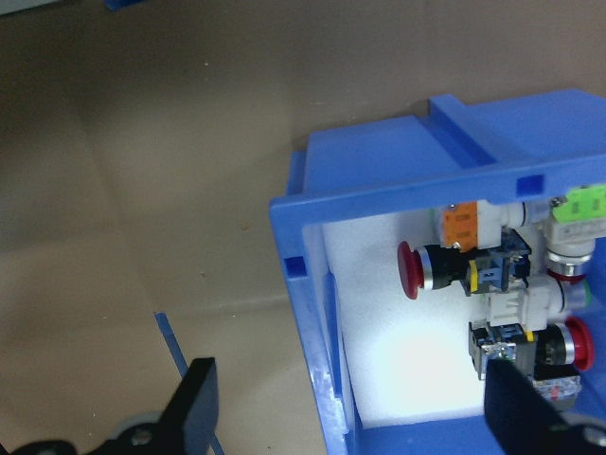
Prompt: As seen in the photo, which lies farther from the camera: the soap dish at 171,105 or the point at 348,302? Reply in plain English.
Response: I can't see the soap dish here.

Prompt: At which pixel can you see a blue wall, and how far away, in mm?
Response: 317,313, 193 millimeters

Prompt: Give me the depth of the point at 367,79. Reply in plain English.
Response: Relative to the camera, the point at 367,79 sits at a depth of 279 millimeters.

